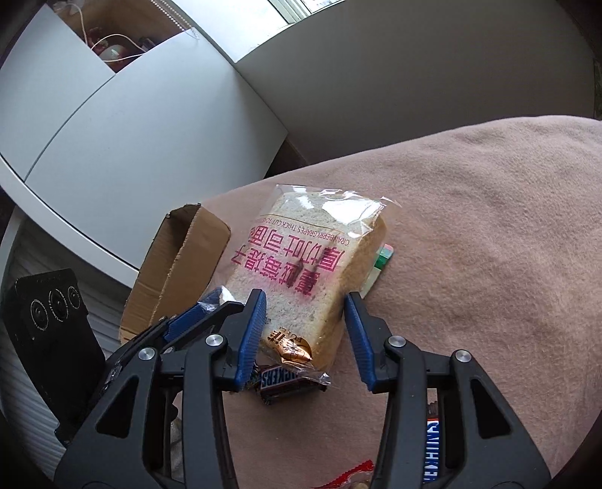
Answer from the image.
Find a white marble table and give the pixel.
not found
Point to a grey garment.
no grey garment in this image
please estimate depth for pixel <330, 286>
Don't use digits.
one hundred thirteen millimetres
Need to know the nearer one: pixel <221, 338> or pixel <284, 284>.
pixel <221, 338>
